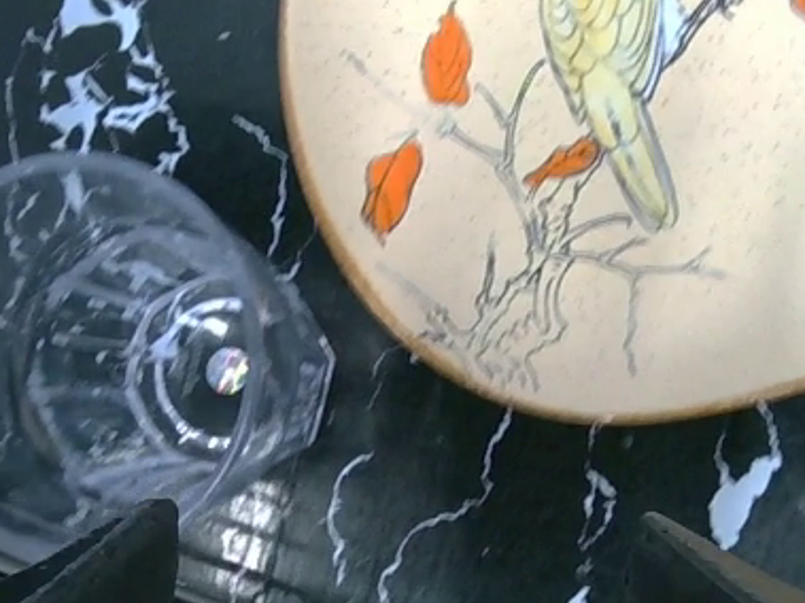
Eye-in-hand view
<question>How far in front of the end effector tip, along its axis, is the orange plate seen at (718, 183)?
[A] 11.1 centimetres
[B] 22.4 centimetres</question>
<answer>A</answer>
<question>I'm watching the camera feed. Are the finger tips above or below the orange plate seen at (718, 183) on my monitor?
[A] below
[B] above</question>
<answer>A</answer>
